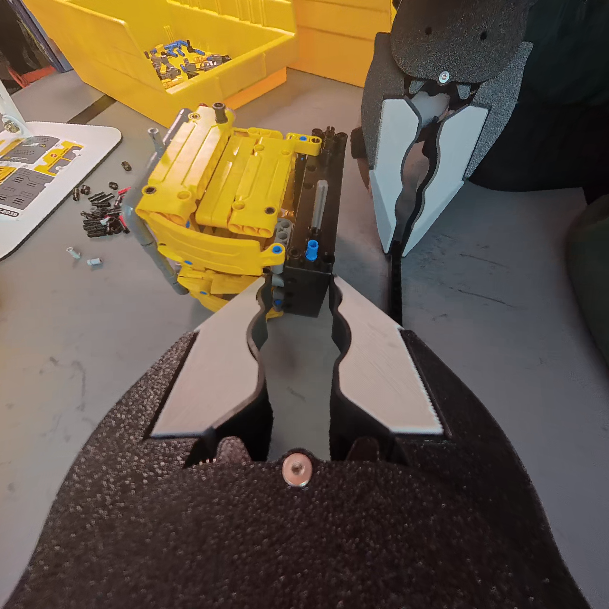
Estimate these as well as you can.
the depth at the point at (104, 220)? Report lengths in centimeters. 24.6 centimeters
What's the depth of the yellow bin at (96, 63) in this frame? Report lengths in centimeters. 32.3 centimeters
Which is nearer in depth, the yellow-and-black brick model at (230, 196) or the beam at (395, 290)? the yellow-and-black brick model
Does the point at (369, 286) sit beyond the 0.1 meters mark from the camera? yes
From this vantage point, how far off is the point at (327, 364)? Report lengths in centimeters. 17.6 centimeters
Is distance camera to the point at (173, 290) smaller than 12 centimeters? no
